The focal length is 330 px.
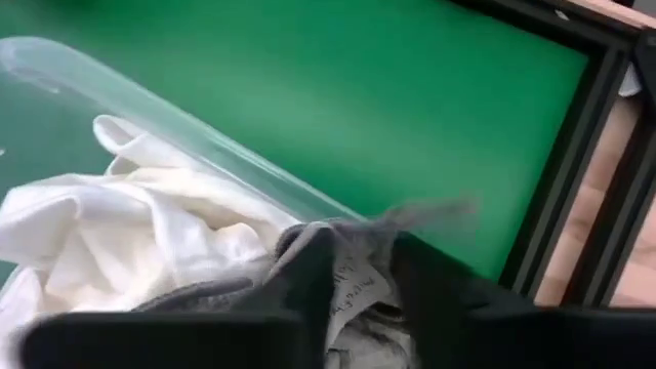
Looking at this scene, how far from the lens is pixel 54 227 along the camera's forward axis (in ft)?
0.475

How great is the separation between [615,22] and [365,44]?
0.583 ft

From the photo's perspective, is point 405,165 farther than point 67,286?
Yes

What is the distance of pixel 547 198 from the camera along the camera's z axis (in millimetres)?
243

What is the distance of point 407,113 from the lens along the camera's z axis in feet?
0.843

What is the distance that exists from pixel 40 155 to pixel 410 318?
12.48 inches

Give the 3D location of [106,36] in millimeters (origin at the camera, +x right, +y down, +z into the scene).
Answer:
(-177, -117, 258)

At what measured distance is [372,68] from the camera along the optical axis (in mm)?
256

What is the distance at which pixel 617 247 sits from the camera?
241 millimetres

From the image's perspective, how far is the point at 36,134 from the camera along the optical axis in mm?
265

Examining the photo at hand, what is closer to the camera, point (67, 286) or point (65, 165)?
point (67, 286)

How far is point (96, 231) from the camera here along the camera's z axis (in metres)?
0.146

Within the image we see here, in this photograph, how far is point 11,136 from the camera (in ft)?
0.866

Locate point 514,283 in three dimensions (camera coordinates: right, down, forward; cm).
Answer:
(13.6, 7.3, 24.5)

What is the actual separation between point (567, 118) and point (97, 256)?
313 mm

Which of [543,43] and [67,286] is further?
[543,43]

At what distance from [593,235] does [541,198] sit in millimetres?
50
